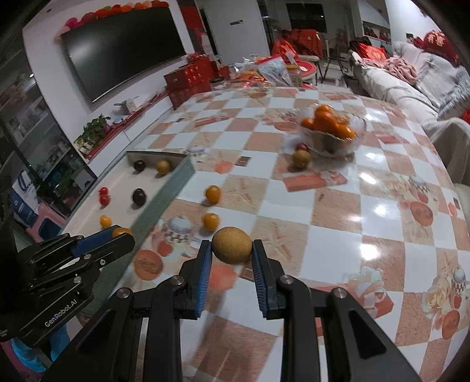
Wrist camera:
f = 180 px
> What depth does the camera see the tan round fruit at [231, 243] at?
~4.3 inches
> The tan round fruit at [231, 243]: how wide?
~1.0 inches
